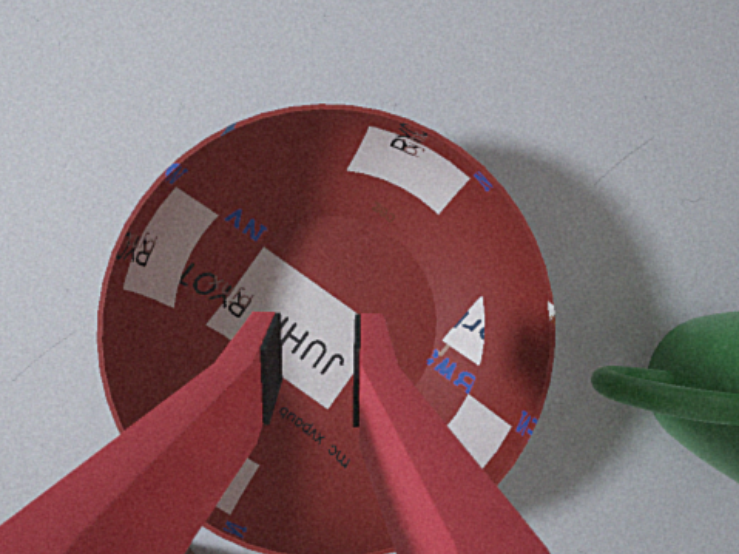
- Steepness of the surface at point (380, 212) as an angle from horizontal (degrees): 37
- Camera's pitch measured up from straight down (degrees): 3
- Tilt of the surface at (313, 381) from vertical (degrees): 90
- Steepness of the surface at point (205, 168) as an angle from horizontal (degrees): 76
